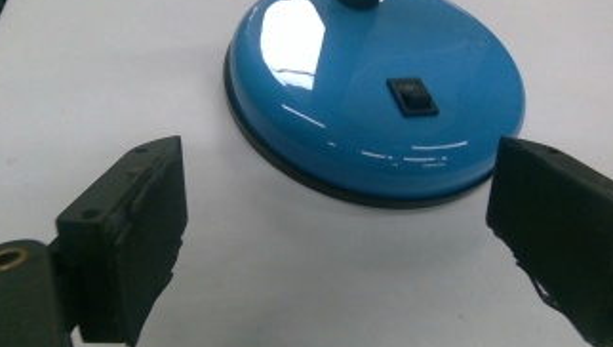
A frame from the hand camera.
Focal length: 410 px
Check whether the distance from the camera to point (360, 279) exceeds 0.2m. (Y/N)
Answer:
N.
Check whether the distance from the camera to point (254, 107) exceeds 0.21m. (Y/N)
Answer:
N.
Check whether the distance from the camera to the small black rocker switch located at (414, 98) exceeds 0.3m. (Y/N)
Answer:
N.
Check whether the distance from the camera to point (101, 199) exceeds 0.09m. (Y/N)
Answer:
N.
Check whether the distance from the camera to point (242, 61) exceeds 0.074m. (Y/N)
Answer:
Y.
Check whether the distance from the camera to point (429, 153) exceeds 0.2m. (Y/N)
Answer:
N.
